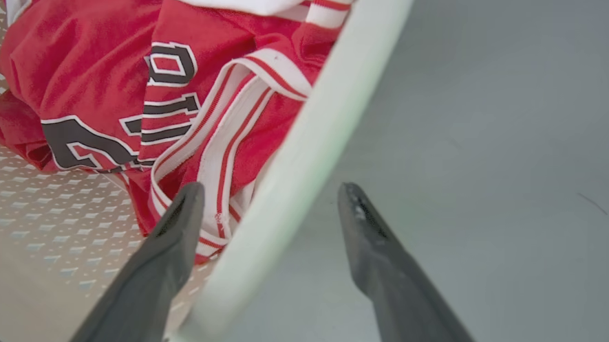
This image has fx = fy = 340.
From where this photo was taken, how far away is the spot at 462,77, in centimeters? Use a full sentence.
The range from the camera to the spot at 462,77 is 25.7 centimeters.
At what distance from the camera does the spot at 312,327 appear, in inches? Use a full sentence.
The spot at 312,327 has a depth from the camera of 10.5 inches.
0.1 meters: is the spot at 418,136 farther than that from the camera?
yes
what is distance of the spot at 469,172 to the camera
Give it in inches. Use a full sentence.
Looking through the camera, the spot at 469,172 is about 10.1 inches away.
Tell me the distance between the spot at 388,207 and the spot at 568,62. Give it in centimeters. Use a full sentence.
Measured in 3D, the distance from the spot at 388,207 to the spot at 568,62 is 15.6 centimeters.
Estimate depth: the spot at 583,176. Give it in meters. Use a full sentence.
Seen from the camera, the spot at 583,176 lies at a depth of 0.247 meters.
